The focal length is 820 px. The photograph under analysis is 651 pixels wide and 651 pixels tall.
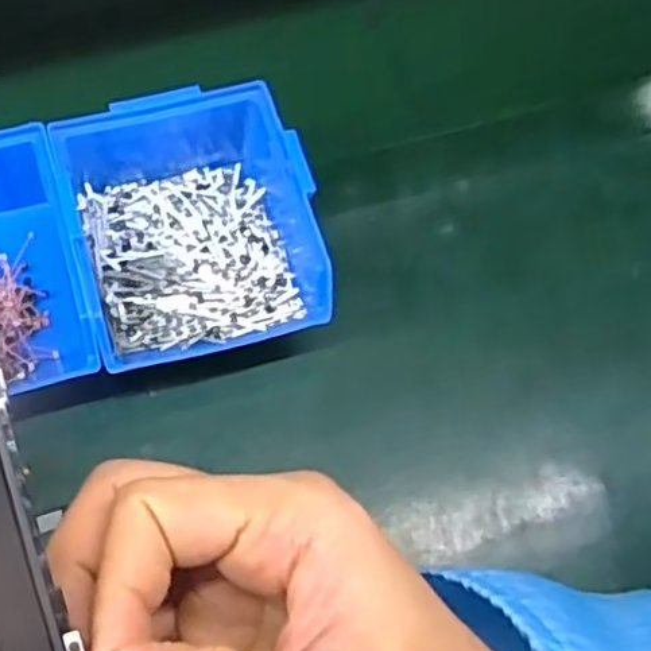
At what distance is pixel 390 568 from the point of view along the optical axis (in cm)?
19.9

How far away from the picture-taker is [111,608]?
175mm

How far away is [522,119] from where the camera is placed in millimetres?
552

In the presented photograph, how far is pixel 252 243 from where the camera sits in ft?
1.524

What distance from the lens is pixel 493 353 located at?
47.9 centimetres

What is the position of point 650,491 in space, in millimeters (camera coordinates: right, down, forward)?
(171, 92, 466)

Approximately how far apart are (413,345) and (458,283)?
5.0 centimetres

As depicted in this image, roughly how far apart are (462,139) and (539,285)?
103 millimetres

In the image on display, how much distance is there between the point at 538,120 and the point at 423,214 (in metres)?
0.101

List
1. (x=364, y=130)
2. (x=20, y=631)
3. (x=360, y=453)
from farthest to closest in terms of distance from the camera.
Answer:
(x=364, y=130), (x=360, y=453), (x=20, y=631)

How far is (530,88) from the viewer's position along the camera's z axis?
55.7 cm

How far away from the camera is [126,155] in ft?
1.598

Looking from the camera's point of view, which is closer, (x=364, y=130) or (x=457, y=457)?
(x=457, y=457)

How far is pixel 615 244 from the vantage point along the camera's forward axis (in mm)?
525

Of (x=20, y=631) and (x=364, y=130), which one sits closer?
(x=20, y=631)

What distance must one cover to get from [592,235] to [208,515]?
0.392 m

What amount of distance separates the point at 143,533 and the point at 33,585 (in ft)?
0.094

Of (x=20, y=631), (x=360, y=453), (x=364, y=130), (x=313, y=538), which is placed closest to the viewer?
(x=20, y=631)

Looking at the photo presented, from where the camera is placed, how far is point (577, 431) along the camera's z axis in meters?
0.469

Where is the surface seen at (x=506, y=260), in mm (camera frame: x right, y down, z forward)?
(102, -35, 511)

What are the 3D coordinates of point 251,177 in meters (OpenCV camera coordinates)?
(-0.046, -0.086, 0.499)

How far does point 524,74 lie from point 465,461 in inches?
9.98
